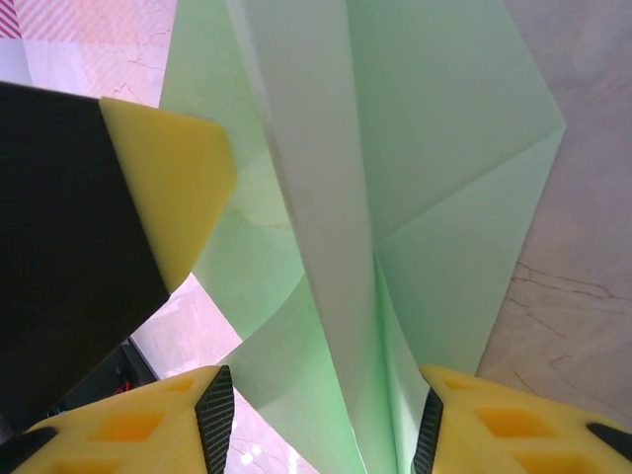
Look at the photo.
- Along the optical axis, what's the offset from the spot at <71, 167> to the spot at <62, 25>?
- 0.251 m
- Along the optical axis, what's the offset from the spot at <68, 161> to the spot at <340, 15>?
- 0.038 m
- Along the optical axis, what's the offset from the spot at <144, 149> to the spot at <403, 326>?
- 0.040 m
